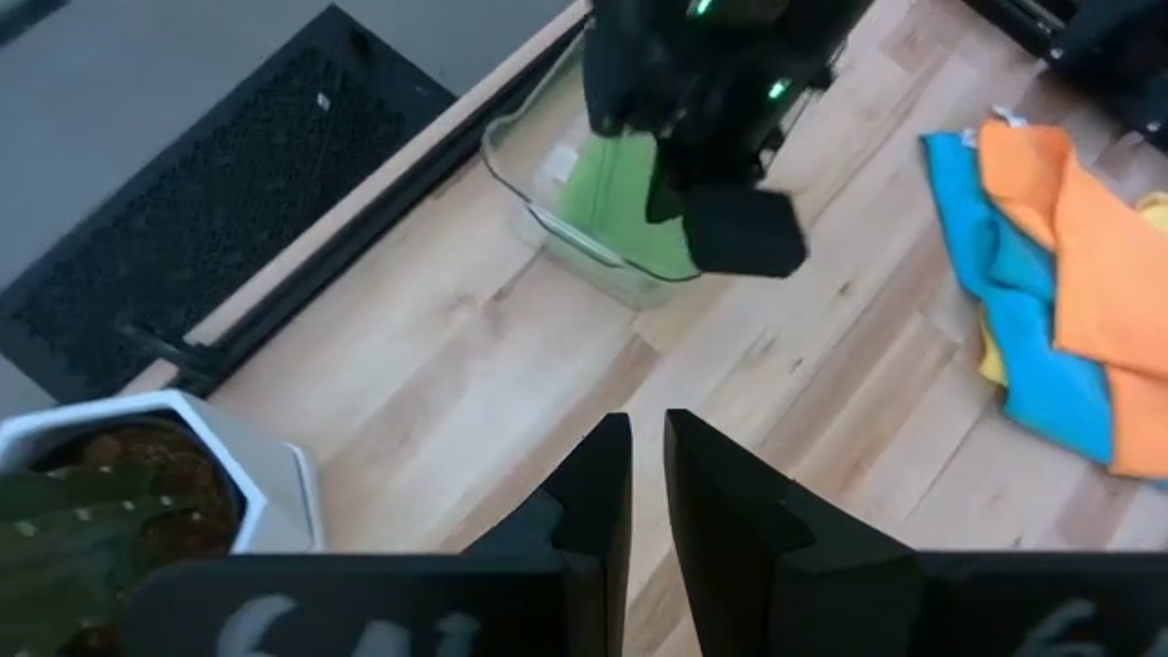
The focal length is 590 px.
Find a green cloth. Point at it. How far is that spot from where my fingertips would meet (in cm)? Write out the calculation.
Where the fingertips would meet: at (644, 439), depth ≈ 11.0 cm
Green cloth: at (606, 190), depth ≈ 48.7 cm
Forward = object depth − fingertip depth = 48.7 − 11.0 = 37.7 cm
Right of the fingertips ≈ 0.4 cm
Down from the fingertips ≈ -13.9 cm
Straight-line distance = √(forward² + right² + down²) = √(37.7² + 0.4² + (-13.9)²) = 40.2 cm
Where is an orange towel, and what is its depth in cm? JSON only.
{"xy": [1055, 201], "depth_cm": 50.6}
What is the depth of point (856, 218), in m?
0.508
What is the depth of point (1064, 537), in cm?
45.7
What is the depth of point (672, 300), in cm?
47.4
